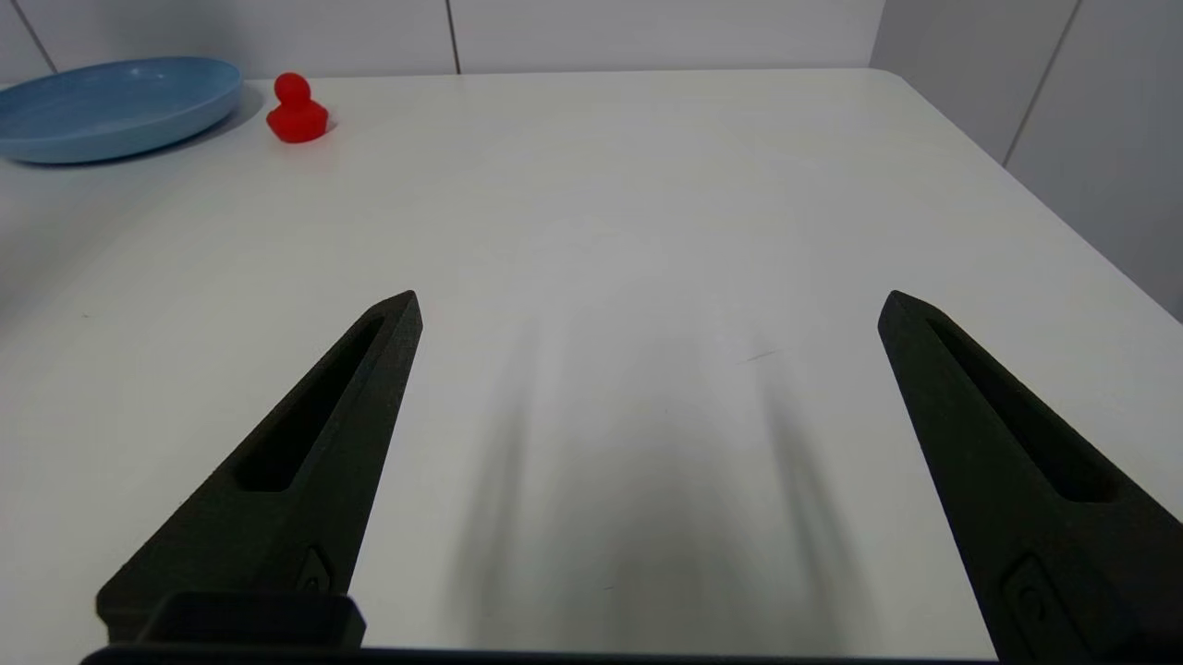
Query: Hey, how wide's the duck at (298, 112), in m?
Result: Approx. 0.038 metres
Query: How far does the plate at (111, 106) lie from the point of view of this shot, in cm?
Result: Approx. 50.5 centimetres
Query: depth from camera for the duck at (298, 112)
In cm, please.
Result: Approx. 44.4 centimetres
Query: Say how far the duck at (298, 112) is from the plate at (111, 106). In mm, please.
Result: Approx. 201 millimetres
